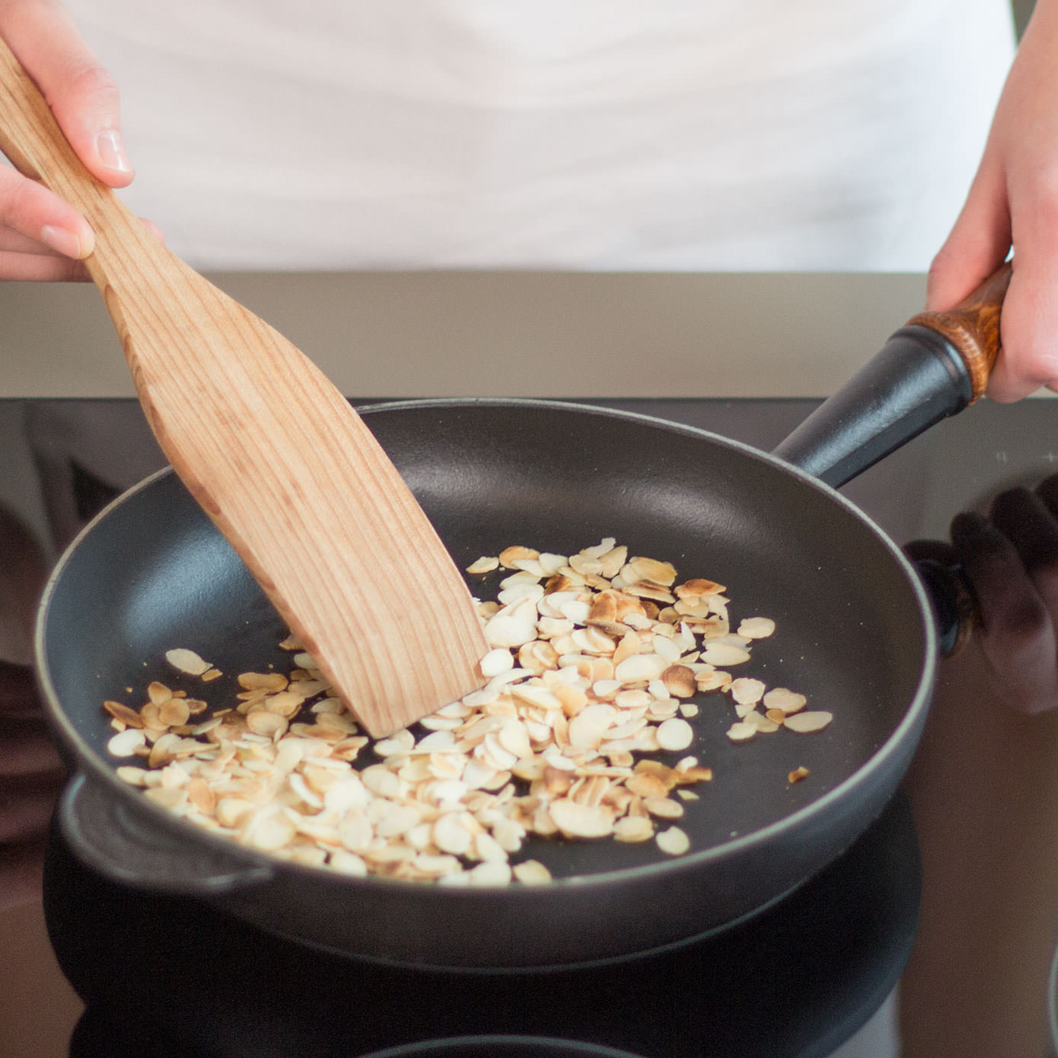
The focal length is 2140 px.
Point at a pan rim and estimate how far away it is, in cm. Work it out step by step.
Pixel: (568, 882)
Edges: (45, 701), (934, 652)
Size in the image = √((934 − 45)² + (701 − 652)²) = 890 px
True size ≈ 23.2 cm
Distance = focal length × true size / size in the image = 2140 × 23.2 / 890 = 55.8 cm
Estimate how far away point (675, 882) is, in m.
0.532
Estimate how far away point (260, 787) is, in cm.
60.9
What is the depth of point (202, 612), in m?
0.697
